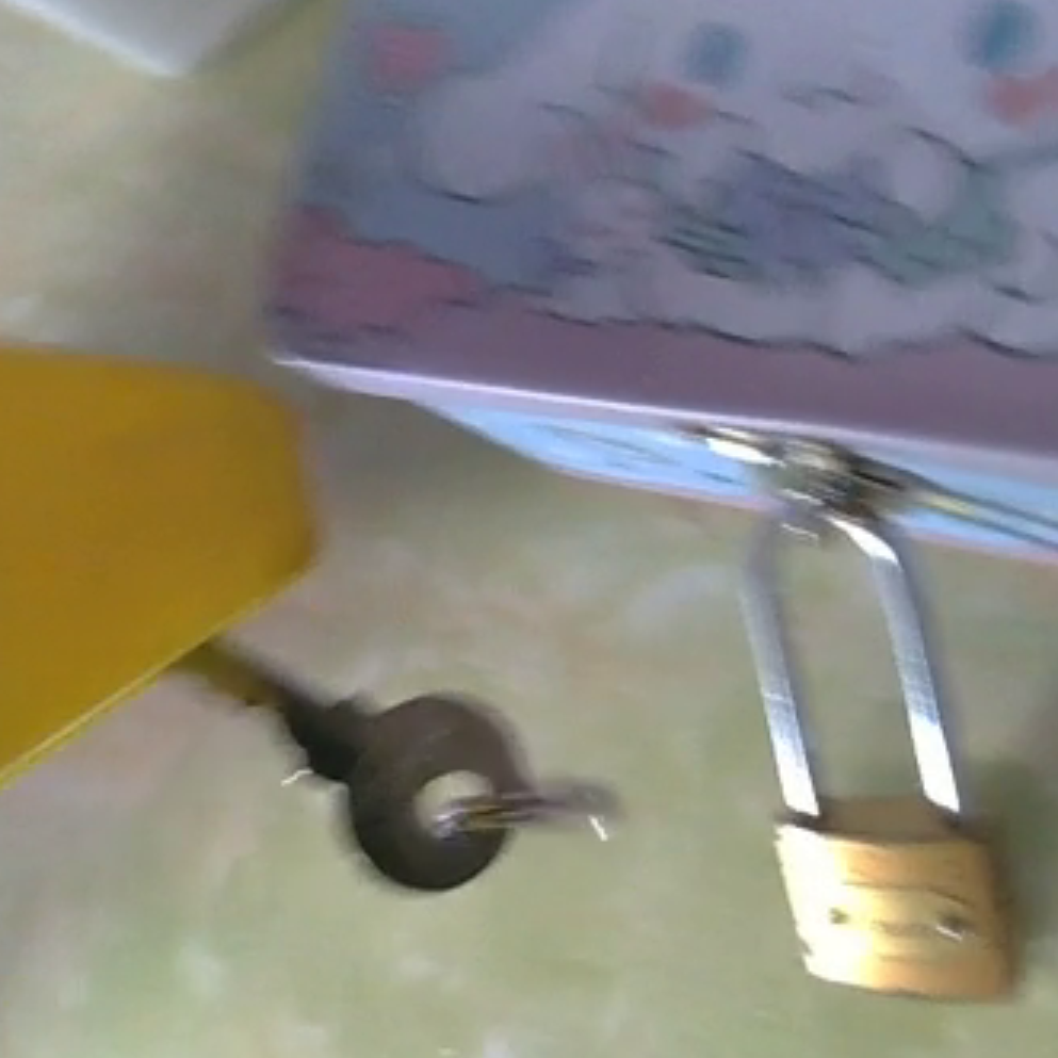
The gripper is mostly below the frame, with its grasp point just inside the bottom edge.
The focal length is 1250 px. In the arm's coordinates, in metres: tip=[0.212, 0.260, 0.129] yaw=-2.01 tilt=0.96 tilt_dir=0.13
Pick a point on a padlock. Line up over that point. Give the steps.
Padlock: at (893, 880)
Going straight down, the gripper lands at: (959, 996)
Error right in the picture ≈ -0.004 m
Error up in the picture ≈ 0.016 m
Picture right, in the arm's axes = (cos(yaw), sin(yaw)) = (cos(-2.01), sin(-2.01)) = (-0.425, -0.905)
Picture up, in the arm's axes = (-sin(yaw), cos(yaw)) = (0.905, -0.425)
Move = error right · picture right + error up · picture up = -0.004 · (-0.425, -0.905) + 0.016 · (0.905, -0.425) = (0.016, -0.003) m
Goal = tip + move = (0.212, 0.260) + (0.016, -0.003) = (0.228, 0.257) m
Distance to move = √(0.016² + (-0.003)²) = 0.016 m
Lined up before moving (within 0.02 m)? 0.016 < 0.02, so yes
